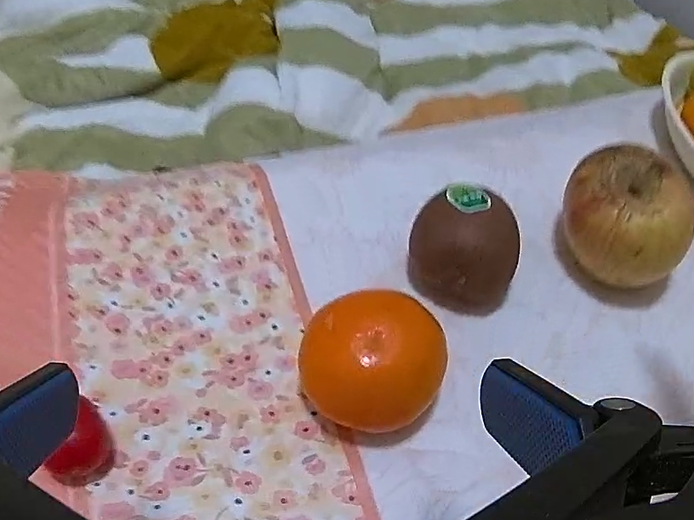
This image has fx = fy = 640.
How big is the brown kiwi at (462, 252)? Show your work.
Physical size ≈ 6.0 cm
Edge pixels: (444, 307), (484, 187)
Apparent size = √((484 - 444)² + (307 - 187)²) = 126 px
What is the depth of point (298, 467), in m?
0.24
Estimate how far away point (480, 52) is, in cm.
76.9
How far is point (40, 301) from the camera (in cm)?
28.3
